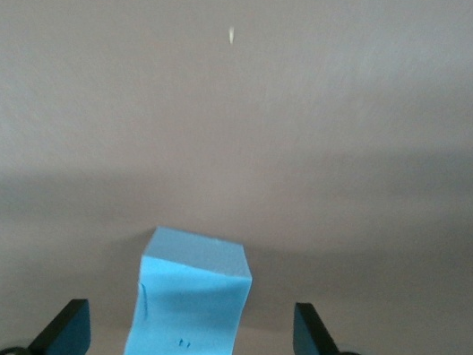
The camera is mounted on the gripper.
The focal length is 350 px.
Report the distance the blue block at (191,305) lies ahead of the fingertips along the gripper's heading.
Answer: 12 millimetres.
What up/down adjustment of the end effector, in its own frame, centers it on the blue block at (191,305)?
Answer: 3 millimetres up.
